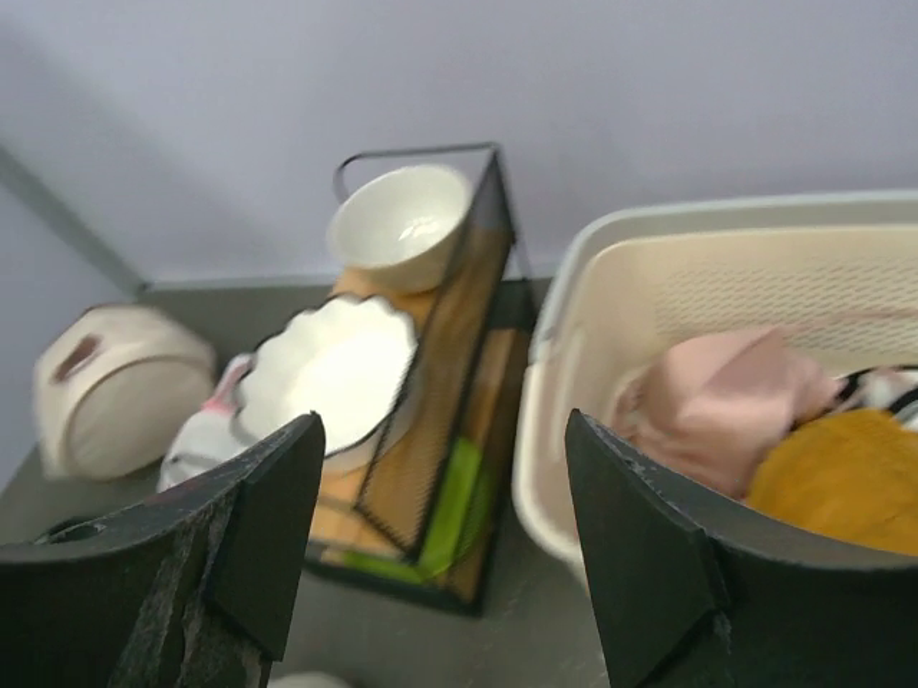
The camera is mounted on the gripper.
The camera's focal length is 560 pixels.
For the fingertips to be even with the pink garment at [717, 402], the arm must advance 15.1cm.
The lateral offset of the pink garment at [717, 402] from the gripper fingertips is 19.3cm right.
